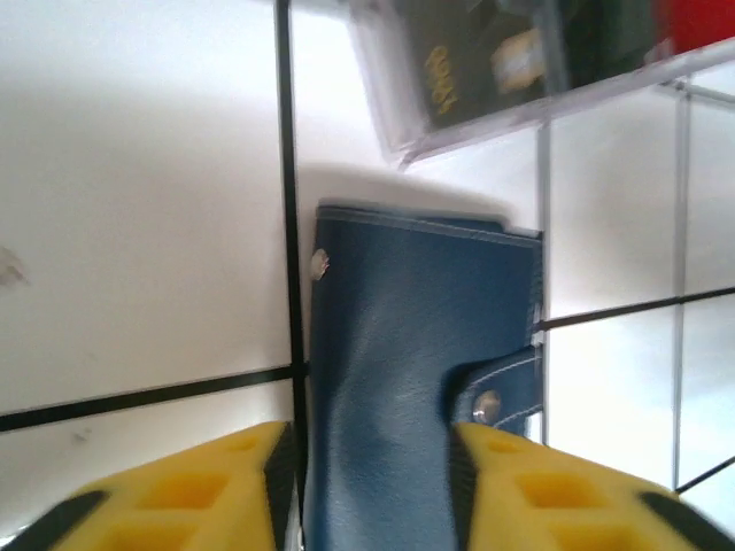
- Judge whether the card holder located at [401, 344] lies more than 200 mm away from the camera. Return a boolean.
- false
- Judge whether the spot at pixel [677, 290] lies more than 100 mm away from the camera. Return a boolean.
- true
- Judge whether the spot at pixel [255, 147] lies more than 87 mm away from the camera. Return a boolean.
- true
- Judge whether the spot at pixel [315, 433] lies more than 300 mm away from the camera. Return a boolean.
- false
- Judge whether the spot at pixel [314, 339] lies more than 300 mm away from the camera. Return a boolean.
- false
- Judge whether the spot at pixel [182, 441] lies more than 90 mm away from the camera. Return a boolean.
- true
